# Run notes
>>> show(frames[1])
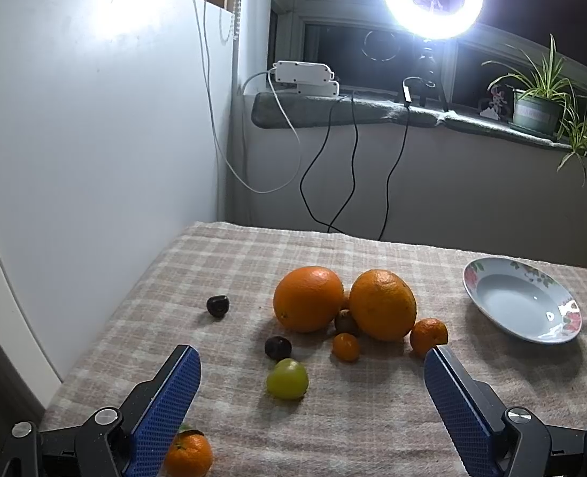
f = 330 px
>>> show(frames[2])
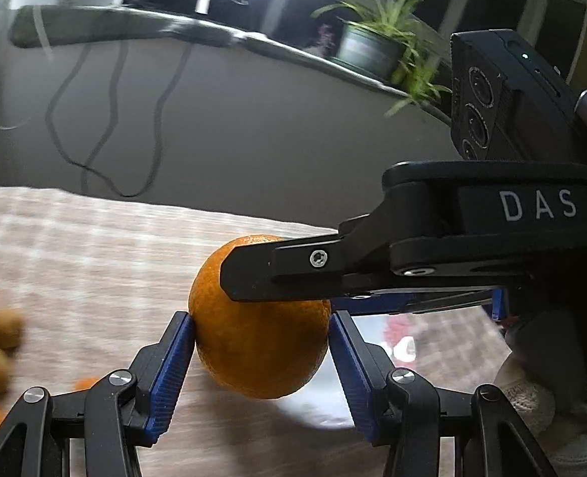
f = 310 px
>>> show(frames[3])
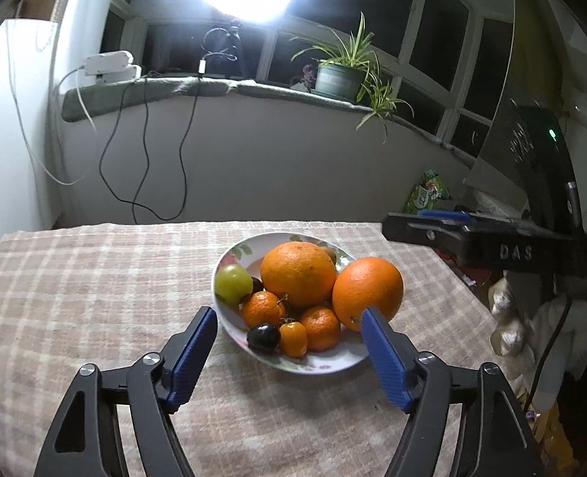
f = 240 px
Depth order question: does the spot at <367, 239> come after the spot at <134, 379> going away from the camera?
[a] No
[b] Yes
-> b
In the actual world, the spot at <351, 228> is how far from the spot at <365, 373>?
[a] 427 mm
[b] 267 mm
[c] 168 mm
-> b
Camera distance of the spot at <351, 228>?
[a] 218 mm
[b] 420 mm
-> b
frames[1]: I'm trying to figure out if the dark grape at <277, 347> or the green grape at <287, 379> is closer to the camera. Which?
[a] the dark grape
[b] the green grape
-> b
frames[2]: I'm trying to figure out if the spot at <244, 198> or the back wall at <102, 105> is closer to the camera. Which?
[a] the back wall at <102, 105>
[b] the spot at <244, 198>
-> a
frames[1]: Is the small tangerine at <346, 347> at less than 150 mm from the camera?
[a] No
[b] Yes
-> a
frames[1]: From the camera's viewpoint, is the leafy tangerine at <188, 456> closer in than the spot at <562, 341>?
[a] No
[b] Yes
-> b
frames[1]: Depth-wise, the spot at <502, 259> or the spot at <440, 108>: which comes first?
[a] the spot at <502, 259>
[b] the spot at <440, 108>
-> a
